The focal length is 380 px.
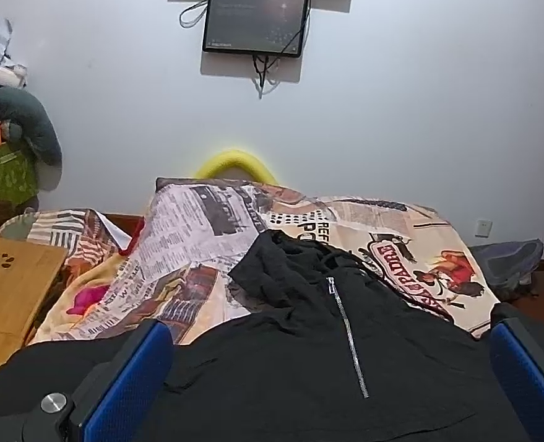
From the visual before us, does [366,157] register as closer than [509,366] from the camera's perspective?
No

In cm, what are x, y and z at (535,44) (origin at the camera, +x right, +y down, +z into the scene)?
(124.8, -87.4, 136.7)

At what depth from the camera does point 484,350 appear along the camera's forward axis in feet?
1.63

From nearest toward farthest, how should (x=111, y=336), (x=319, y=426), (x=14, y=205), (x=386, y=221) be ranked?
1. (x=319, y=426)
2. (x=111, y=336)
3. (x=386, y=221)
4. (x=14, y=205)

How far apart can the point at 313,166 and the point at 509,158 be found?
3.254ft

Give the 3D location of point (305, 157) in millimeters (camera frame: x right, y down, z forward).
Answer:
(142, -274, 1620)

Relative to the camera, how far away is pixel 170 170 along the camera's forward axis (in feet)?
5.39

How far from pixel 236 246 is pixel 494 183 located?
1.49 m

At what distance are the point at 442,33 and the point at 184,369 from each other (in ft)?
5.30

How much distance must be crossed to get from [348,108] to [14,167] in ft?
4.92

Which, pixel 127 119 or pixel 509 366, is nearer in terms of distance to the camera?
pixel 509 366

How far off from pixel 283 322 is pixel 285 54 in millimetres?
1189

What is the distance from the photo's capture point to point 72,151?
159.6 cm

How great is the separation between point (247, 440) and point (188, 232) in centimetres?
47.0

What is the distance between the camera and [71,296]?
64.3 cm

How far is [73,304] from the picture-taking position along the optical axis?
2.031ft

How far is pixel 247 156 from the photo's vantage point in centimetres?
161.1

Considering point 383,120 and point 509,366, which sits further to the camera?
point 383,120

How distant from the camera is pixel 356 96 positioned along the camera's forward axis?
1513 mm

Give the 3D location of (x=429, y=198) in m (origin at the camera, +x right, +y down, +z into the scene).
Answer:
(0.743, -0.107, 1.685)

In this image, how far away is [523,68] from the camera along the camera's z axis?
1.42 metres

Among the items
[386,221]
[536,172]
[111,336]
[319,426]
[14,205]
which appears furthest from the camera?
[536,172]

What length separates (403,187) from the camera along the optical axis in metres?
1.67
